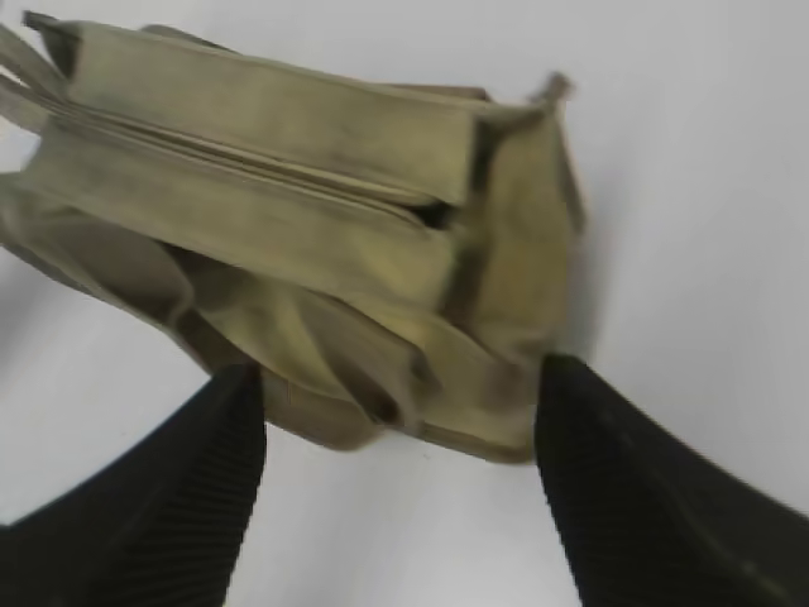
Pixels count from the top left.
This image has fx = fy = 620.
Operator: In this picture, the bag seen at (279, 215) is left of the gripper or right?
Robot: left
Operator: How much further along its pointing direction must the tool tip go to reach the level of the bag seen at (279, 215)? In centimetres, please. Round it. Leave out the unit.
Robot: 13
